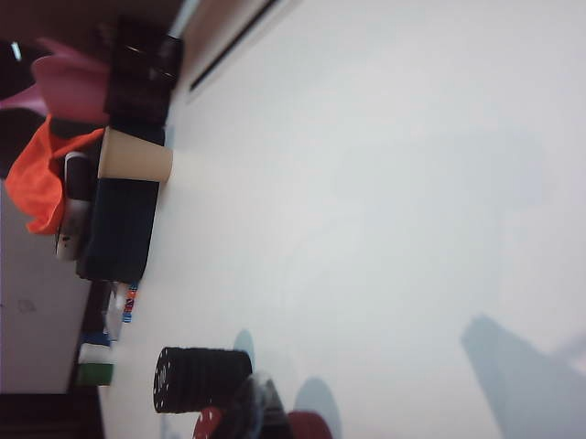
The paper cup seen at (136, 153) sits 595 millimetres from the camera.
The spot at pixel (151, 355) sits 528 millimetres from the camera.
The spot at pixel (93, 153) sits 763 millimetres from the camera.
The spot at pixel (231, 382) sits 261 millimetres from the camera.
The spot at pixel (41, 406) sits 2304 millimetres from the camera.
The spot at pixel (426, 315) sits 154 millimetres from the camera.
